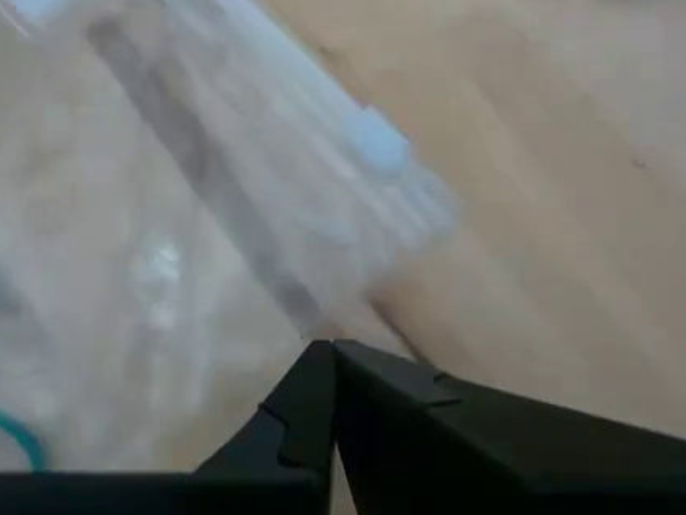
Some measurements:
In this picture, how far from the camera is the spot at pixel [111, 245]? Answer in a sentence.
That's 11.2 centimetres.

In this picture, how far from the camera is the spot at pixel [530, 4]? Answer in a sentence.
That's 13.7 centimetres.

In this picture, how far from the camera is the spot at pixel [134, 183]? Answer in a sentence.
That's 11.6 centimetres.

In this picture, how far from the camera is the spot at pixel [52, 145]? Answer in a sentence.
That's 11.8 centimetres.

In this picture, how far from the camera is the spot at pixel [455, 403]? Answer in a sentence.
That's 6.7 centimetres.

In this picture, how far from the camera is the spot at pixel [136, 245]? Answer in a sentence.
That's 11.2 centimetres.

